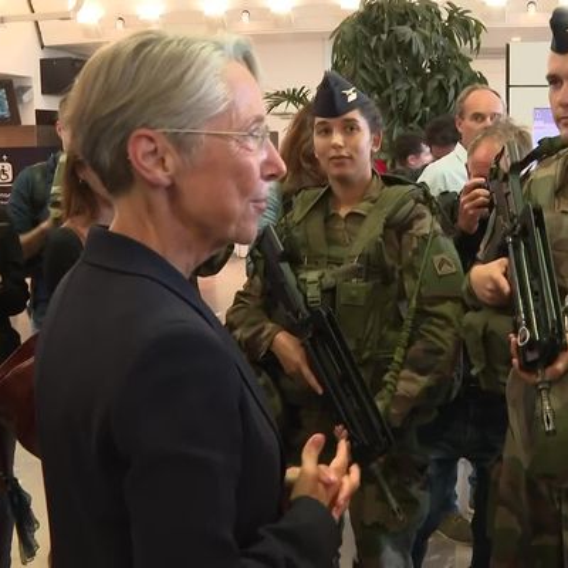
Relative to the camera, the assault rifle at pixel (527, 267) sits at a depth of 8.4 ft.
